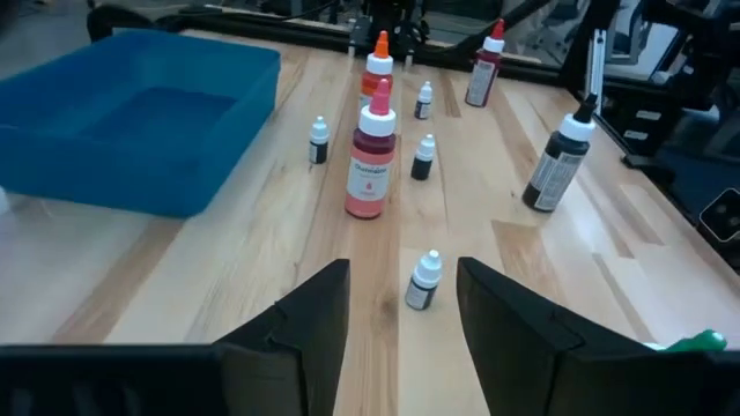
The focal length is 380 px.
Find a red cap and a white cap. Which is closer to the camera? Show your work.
Red cap: pixel (382, 97), depth ≈ 28.2 cm
White cap: pixel (428, 272), depth ≈ 25.0 cm
Compare the depths: 25.0 < 28.2
Closer: white cap
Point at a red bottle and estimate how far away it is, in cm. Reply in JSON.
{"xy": [374, 139], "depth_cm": 29.0}
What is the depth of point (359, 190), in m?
0.321
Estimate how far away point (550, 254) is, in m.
0.337
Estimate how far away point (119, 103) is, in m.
0.431
